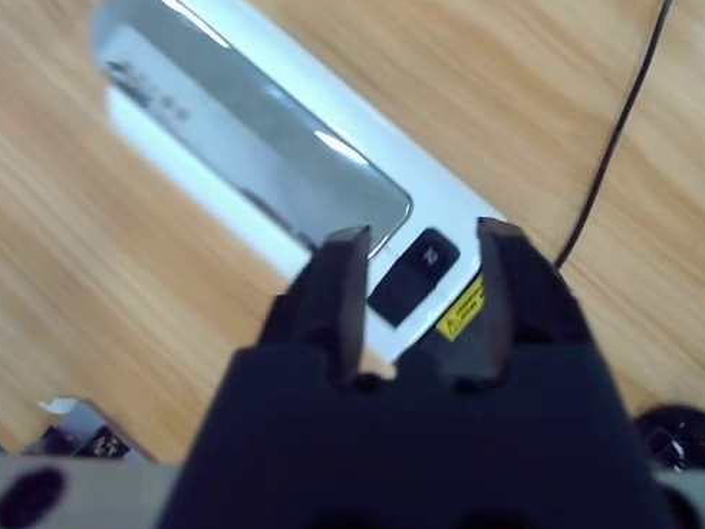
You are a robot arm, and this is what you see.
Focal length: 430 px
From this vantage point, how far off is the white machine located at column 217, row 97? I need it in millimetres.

approx. 194 millimetres

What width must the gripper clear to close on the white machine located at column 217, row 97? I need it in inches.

approx. 3.6 inches

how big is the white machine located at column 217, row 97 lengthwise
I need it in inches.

approx. 8.1 inches

